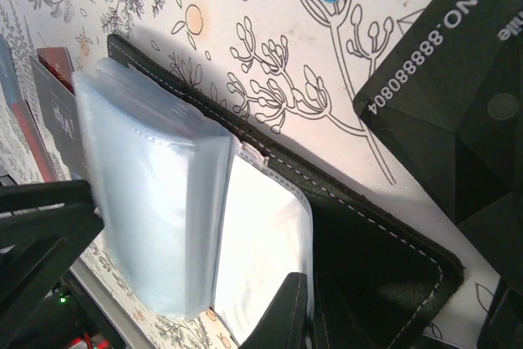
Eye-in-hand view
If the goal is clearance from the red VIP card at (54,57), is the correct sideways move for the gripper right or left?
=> Right
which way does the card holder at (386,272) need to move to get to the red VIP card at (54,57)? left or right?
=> Left
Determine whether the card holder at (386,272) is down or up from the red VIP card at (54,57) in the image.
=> Down
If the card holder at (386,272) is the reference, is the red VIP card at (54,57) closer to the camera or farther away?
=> Farther
